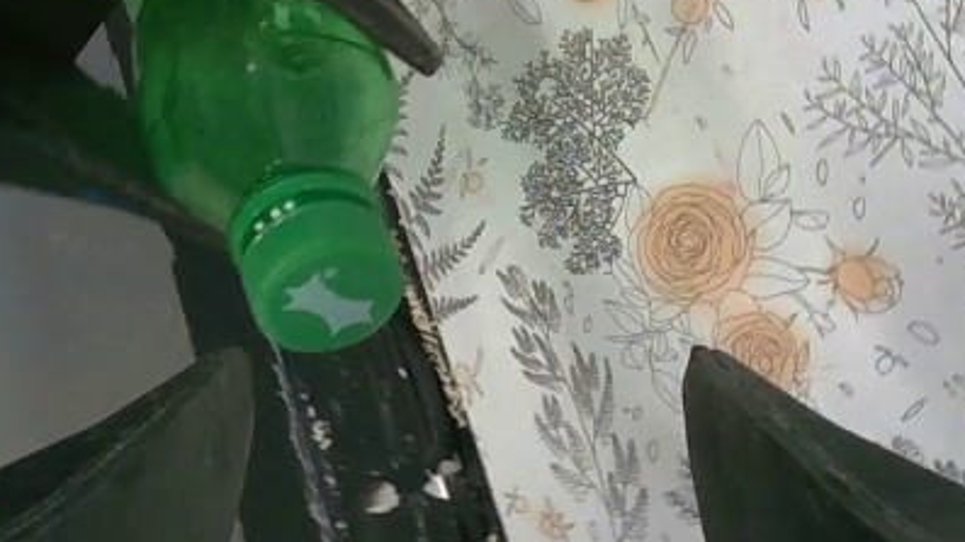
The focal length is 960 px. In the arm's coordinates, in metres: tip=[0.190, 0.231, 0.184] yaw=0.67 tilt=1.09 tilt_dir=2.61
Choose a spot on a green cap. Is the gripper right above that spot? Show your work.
Green cap: pixel (322, 278)
Where the gripper would land: (798, 355)
Gap right in the picture ~ -0.038 m
Gap up in the picture ~ 0.016 m
Picture right, in the arm's axes = (cos(yaw), sin(yaw)) = (cos(0.67), sin(0.67)) = (0.784, 0.621)
Picture up, in the arm's axes = (-sin(yaw), cos(yaw)) = (-0.621, 0.784)
Move = gap right * picture right + gap up * picture up = -0.038 * (0.784, 0.621) + 0.016 * (-0.621, 0.784) = (-0.040, -0.011) m
New position = tip + move = (0.190, 0.231) + (-0.040, -0.011) = (0.150, 0.220) m
Distance to move = sqrt((-0.040)**2 + (-0.011)**2) = 0.041 m
Lined up (within 0.02 m)? 0.041 >= 0.02, so no
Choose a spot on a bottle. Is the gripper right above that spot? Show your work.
Bottle: pixel (268, 96)
Where the gripper would land: (798, 355)
Gap right in the picture ~ -0.063 m
Gap up in the picture ~ 0.056 m
Picture right, in the arm's axes = (cos(yaw), sin(yaw)) = (cos(0.67), sin(0.67)) = (0.784, 0.621)
Picture up, in the arm's axes = (-sin(yaw), cos(yaw)) = (-0.621, 0.784)
Move = gap right * picture right + gap up * picture up = -0.063 * (0.784, 0.621) + 0.056 * (-0.621, 0.784) = (-0.084, 0.005) m
New position = tip + move = (0.190, 0.231) + (-0.084, 0.005) = (0.106, 0.236) m
Distance to move = sqrt((-0.084)**2 + 0.005**2) = 0.084 m
Lined up (within 0.02 m)? 0.084 >= 0.02, so no
